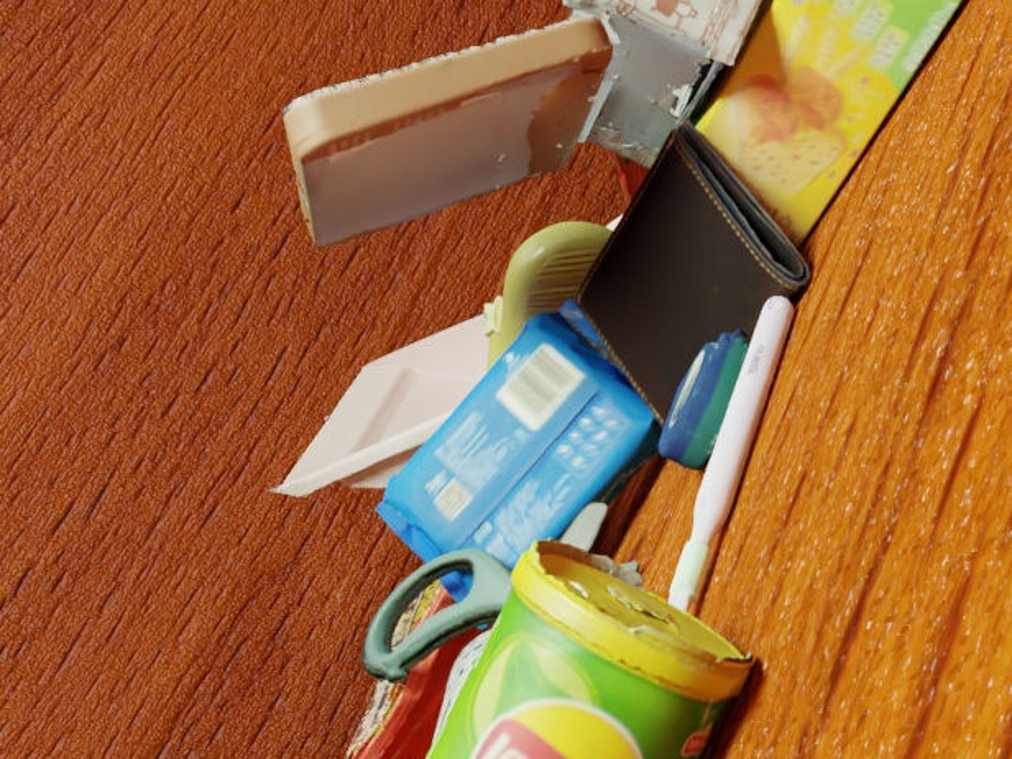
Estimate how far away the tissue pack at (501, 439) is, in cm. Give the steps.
Endpoints: (607, 360), (424, 562)
Actual span ≈ 14.0 cm
Span in the image = √((607 − 424)² + (562 − 360)²) = 273 px
Focal length ≈ 1510 px
Distance from the camera = focal length × actual span ÷ span in the image = 1510 × 14.0 ÷ 273 = 77.4 cm
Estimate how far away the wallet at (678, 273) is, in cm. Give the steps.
Endpoints: (605, 346), (761, 203)
Actual span ≈ 9.5 cm
Span in the image = √((761 − 605)² + (346 − 203)²) = 212 px
Distance from the camera = focal length × actual span ÷ span in the image = 1510 × 9.5 ÷ 212 = 67.7 cm
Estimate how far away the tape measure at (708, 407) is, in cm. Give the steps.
Endpoints: (737, 330), (685, 466)
Actual span ≈ 6.1 cm
Span in the image = √((737 − 685)² + (466 − 330)²) = 146 px
Distance from the camera = focal length × actual span ÷ span in the image = 1510 × 6.1 ÷ 146 = 63.1 cm
